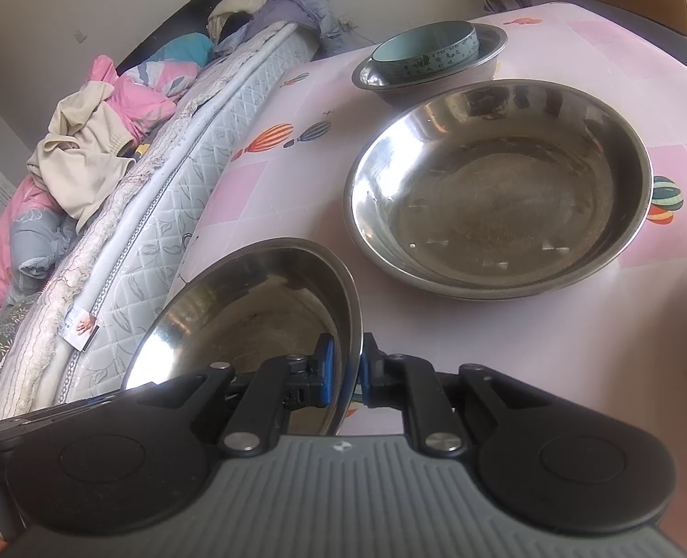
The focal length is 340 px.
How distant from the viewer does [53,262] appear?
2.410 ft

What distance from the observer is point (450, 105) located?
218 mm

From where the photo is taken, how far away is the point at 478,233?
190 millimetres

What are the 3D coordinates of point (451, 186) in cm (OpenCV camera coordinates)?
(7.3, -6.2, 21.6)

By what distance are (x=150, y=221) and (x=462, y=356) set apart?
623mm

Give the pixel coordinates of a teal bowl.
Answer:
(425, 51)

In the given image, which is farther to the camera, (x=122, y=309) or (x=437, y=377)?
(x=122, y=309)

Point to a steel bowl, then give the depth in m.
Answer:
[489,60], 0.224 m

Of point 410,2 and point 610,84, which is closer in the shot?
point 610,84

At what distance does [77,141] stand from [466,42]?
1.02 meters

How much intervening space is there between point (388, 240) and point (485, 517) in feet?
0.58

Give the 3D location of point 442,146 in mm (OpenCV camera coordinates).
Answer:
(72, -96, 228)

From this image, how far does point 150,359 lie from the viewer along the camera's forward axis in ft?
0.61

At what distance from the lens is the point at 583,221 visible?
6.13 inches

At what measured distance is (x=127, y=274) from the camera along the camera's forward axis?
20.63 inches

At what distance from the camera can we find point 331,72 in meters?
0.48

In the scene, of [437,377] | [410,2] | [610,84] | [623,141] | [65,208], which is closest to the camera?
[437,377]

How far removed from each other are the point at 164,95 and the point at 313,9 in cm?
80.3

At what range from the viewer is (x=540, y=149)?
19.5 cm
